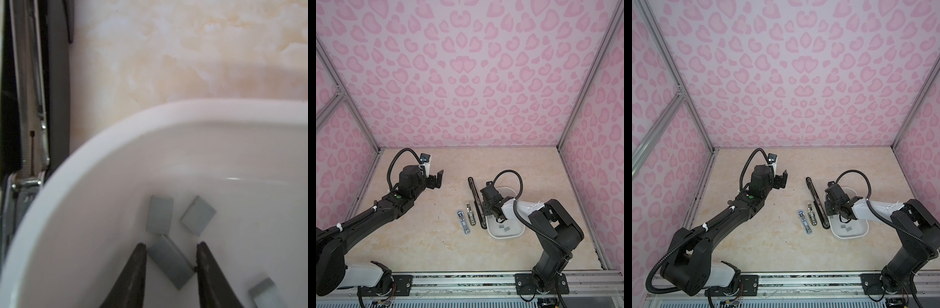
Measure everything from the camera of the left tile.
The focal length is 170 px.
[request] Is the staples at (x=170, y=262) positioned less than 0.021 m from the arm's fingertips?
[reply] yep
